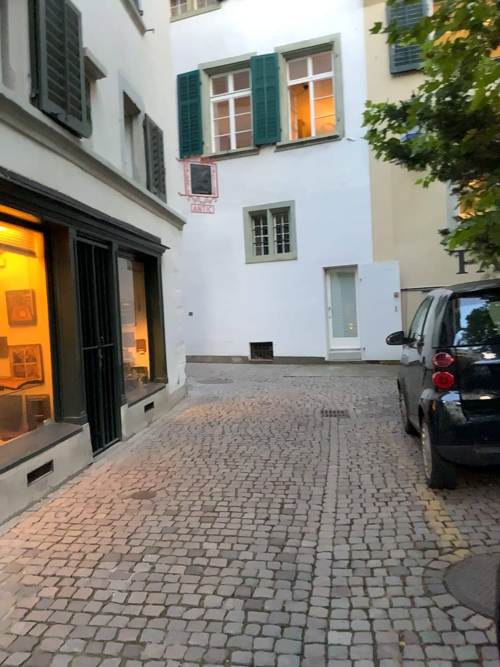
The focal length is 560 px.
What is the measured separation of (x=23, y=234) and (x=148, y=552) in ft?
8.93

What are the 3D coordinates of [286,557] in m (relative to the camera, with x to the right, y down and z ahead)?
(0.21, 1.30, 3.12)

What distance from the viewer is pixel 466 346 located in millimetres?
3916

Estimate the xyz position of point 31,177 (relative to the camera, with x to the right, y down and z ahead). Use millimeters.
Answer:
(-1614, -1104, 4129)

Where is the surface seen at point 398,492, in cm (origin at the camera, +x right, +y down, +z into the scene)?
(110, 122, 408)

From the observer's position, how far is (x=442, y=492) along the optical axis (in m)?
4.04

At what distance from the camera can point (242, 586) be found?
9.23 feet

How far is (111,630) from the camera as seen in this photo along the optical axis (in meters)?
2.44

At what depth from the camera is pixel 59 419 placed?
4.93m

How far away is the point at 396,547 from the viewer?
10.5 feet

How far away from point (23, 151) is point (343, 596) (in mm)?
3736

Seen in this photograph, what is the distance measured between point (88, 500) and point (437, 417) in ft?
8.48

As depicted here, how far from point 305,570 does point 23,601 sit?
141 cm

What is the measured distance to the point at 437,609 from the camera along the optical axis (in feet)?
8.25

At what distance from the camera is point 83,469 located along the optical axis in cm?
485

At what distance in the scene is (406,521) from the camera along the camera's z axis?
11.6ft
